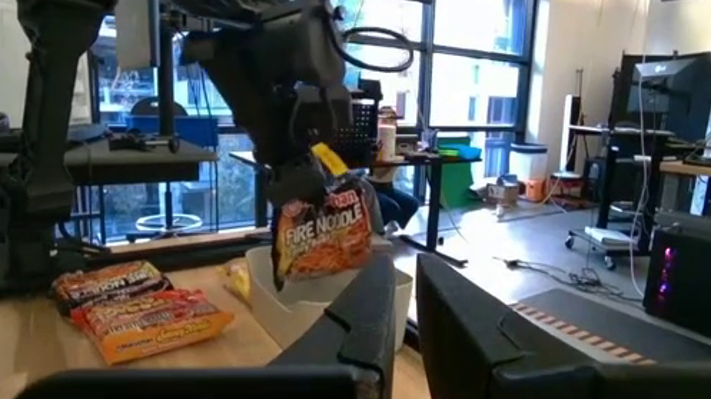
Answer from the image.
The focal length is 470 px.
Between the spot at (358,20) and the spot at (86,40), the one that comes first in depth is the spot at (86,40).
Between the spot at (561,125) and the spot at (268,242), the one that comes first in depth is the spot at (268,242).
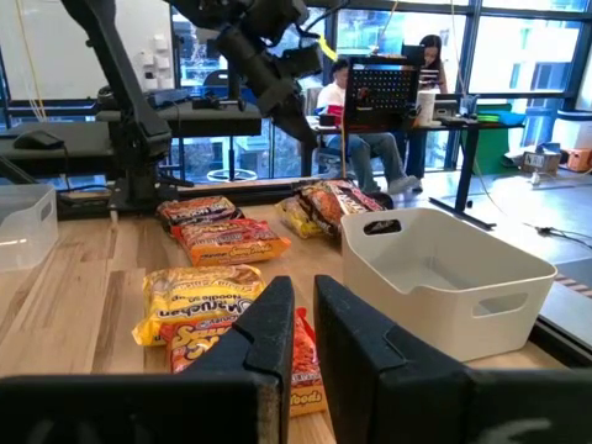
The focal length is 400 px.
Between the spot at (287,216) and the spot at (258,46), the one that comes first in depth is the spot at (258,46).
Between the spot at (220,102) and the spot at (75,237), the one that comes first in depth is the spot at (75,237).
